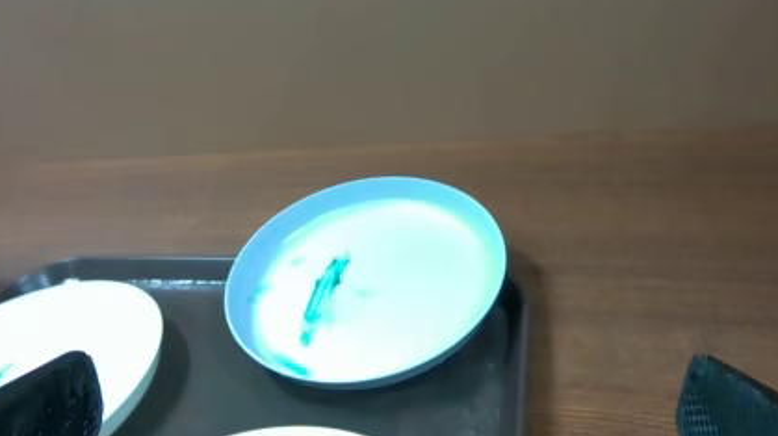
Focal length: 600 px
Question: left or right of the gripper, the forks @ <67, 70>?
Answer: Not in this picture

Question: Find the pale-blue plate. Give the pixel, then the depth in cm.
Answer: <366, 277>, 40.9 cm

